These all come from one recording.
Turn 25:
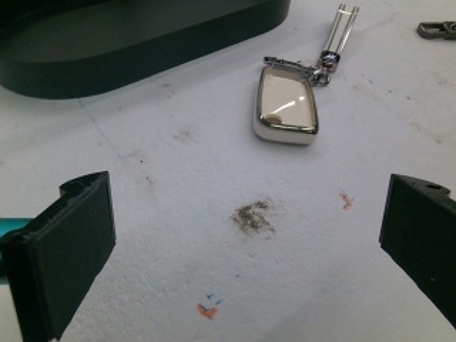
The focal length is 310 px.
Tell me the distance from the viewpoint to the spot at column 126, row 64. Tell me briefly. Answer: The camera is 8.8 in from the spot at column 126, row 64.
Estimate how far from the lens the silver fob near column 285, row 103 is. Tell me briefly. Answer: 8.3 in from the camera.
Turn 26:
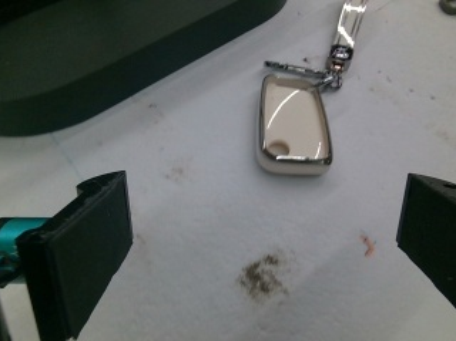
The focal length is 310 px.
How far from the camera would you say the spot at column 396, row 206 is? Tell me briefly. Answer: That's 6.5 in.
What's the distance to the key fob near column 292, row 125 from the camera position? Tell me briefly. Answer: Depth: 7.0 in.
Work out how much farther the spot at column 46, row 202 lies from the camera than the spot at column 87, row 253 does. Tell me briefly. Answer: It's 3.9 in farther away.
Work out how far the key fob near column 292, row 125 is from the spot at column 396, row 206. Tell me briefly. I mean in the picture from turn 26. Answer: I'd say 2.8 in.
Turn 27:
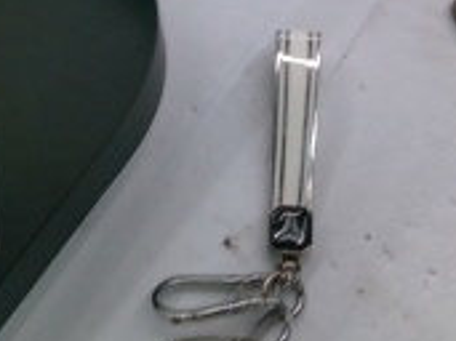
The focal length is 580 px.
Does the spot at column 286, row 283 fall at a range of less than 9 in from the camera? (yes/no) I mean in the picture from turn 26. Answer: Yes
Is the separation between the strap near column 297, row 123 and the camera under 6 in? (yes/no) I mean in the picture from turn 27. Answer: No
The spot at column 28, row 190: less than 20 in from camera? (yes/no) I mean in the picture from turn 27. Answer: Yes
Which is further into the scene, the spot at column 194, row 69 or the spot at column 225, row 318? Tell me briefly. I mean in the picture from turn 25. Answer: The spot at column 194, row 69 is more distant.
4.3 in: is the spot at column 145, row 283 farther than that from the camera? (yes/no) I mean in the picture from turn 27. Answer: Yes
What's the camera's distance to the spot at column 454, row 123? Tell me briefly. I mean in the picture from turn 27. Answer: The spot at column 454, row 123 sits about 9.4 in away.
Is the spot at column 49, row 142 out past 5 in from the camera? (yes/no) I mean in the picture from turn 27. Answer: Yes
